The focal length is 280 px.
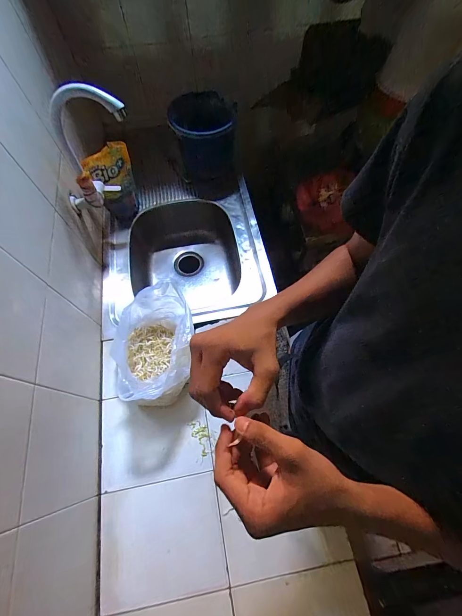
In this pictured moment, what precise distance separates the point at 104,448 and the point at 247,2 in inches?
45.94

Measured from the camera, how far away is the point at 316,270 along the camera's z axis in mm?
444

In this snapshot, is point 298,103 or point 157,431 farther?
point 298,103

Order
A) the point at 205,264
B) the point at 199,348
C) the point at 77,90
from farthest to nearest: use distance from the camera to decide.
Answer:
the point at 205,264, the point at 77,90, the point at 199,348

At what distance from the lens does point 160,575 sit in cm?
55.7

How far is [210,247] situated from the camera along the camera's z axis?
108.7 centimetres

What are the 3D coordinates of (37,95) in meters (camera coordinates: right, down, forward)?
(-0.440, -0.482, 0.639)

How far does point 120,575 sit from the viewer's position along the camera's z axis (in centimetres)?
55.4

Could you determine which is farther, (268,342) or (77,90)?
(77,90)

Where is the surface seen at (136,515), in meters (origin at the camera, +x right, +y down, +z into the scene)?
(-0.202, 0.442, 0.598)

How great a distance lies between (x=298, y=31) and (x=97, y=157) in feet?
2.514

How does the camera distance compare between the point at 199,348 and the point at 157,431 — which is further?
the point at 157,431

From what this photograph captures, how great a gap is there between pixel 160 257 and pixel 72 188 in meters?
0.396

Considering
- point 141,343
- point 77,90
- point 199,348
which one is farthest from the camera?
point 141,343

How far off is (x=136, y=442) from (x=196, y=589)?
0.302m

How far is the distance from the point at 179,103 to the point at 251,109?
0.392 metres

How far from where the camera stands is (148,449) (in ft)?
2.127

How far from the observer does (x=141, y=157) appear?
1179mm

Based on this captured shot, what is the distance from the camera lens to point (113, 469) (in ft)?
2.091

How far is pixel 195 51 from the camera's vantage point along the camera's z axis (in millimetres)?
912

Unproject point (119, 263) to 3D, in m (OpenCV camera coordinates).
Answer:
(-0.350, -0.138, 0.879)

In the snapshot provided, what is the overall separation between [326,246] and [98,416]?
0.966 metres

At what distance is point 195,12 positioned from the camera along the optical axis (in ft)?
2.336
